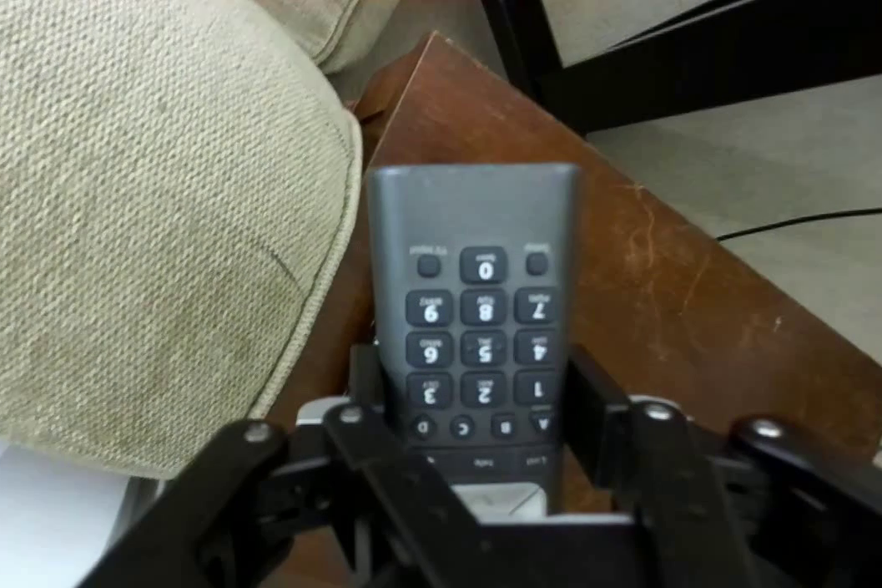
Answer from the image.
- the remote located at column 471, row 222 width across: 5 centimeters.
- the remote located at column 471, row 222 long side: 8 centimeters.
